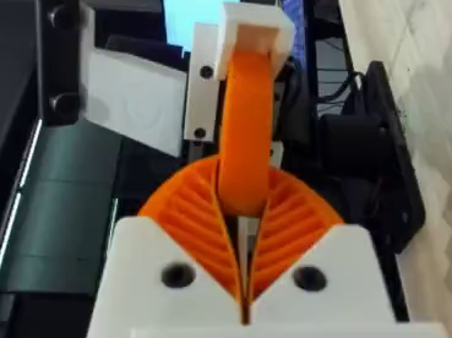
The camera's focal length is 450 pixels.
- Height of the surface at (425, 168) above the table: 0.0 cm.
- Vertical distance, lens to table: 17.7 cm.
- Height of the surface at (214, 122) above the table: 17.6 cm.
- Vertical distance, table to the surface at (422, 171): 0.0 cm.
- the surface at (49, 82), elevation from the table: 29.8 cm.
